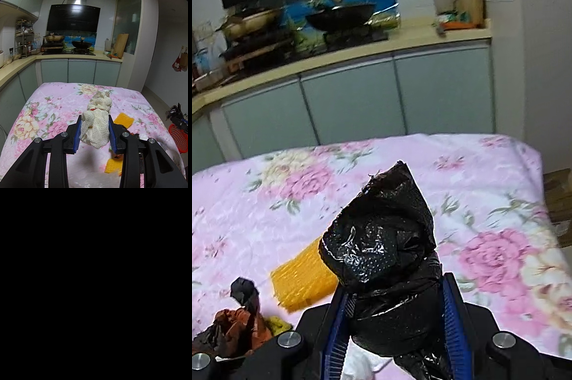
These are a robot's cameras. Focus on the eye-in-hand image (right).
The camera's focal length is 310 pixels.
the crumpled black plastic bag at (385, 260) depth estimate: 97 mm
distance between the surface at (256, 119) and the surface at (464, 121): 867 mm
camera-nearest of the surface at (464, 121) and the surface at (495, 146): The surface at (495, 146)
